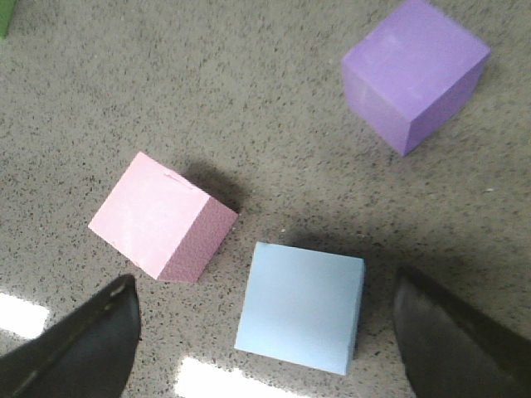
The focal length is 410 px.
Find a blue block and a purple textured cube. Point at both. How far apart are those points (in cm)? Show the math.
Blue block: pixel (303, 293), depth ≈ 22.2 cm
Purple textured cube: pixel (410, 75), depth ≈ 24.0 cm
Gap across the image ≈ 13.9 cm
Depth gap = 24.0 - 22.2 = 1.8 cm
Straight-line distance = √(gap across the image² + depth gap²) = √(13.9² + 1.8²) = 14.0 cm
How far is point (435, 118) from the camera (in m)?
0.262
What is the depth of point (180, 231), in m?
0.249
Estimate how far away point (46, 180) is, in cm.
36.0
